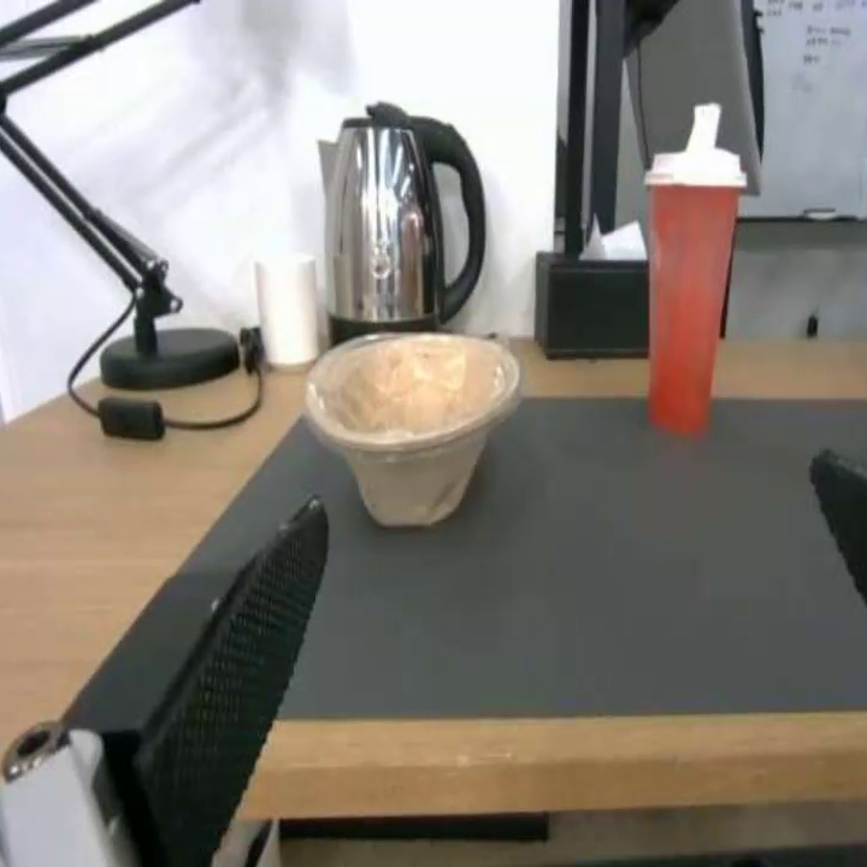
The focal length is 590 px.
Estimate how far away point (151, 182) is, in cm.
83.1
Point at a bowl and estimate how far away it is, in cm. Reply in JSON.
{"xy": [407, 405], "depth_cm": 49.6}
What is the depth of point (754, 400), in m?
0.642
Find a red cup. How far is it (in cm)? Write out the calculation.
Position in the image: (692, 218)
Opposite edges: (651, 308), (722, 311)
Size in pixels = sqrt((722 - 651)^2 + (311 - 308)^2) = 71 px
Real size ≈ 6.2 cm
Distance from the camera = focal length * real size / size in pixels = 590 * 6.2 / 71 = 51.5 cm
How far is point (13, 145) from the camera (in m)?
0.603
